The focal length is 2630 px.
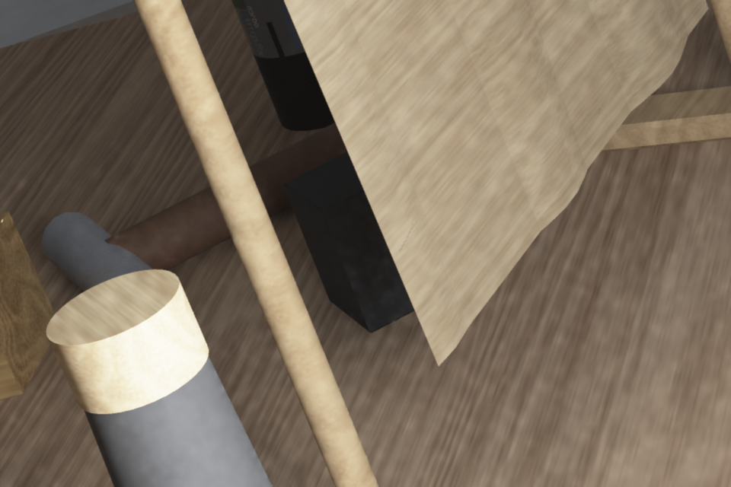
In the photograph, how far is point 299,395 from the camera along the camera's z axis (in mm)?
812

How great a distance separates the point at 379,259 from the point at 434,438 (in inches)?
4.35

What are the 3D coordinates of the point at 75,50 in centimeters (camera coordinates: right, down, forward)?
(-16.7, -11.1, 151.6)

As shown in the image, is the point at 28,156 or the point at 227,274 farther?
the point at 28,156

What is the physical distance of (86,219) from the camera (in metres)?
1.201

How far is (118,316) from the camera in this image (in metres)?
0.546

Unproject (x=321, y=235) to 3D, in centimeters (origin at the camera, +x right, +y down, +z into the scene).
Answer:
(-1.7, -0.3, 104.4)

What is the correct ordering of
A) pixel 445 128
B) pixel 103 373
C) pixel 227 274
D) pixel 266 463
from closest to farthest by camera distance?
pixel 103 373 < pixel 445 128 < pixel 266 463 < pixel 227 274

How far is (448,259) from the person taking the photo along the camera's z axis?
853 millimetres

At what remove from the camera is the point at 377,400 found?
0.994 m

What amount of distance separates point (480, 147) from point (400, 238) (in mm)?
63

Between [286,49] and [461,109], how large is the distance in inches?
15.42

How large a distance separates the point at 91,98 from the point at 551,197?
56.6 cm

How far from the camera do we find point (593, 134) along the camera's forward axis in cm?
94.4

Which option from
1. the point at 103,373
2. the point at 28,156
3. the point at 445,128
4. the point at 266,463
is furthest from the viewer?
the point at 28,156

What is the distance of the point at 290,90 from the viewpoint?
1.264 m

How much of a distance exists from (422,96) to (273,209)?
33.6 centimetres

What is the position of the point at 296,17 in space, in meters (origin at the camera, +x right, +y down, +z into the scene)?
(-0.021, -0.068, 0.796)

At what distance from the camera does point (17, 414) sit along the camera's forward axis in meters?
1.097

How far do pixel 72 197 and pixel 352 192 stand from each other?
0.307m

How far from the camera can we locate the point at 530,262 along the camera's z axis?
105.4cm

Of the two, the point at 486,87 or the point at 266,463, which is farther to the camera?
the point at 266,463
